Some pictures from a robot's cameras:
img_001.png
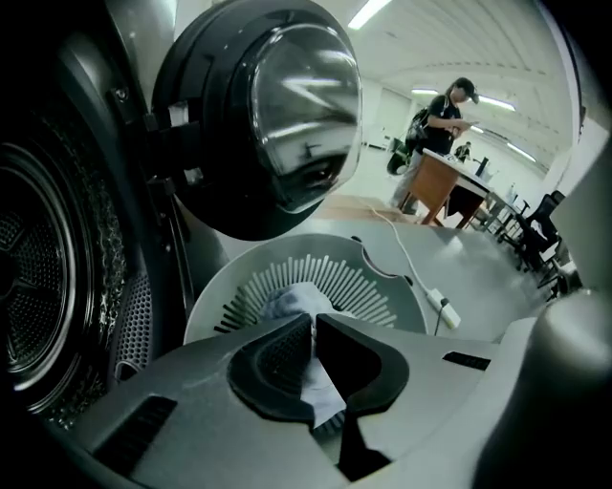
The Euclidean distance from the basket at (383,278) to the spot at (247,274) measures 10.1 in.
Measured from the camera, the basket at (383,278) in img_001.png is 10.3 in away.
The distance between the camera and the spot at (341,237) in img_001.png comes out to 10.5 in.
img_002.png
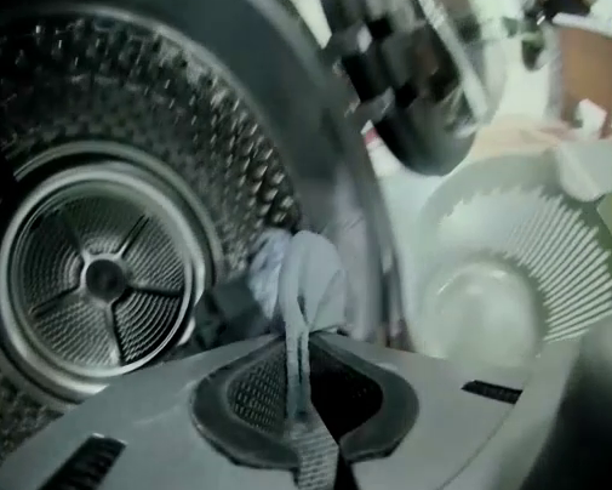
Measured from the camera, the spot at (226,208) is 15.7 in away.
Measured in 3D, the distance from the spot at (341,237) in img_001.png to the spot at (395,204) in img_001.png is 52.7 in.
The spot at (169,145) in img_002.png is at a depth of 11.7 in.
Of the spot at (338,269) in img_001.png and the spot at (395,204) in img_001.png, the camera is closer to the spot at (338,269) in img_001.png.
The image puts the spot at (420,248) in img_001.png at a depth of 27.6 in.
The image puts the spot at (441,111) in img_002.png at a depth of 6.1 in.
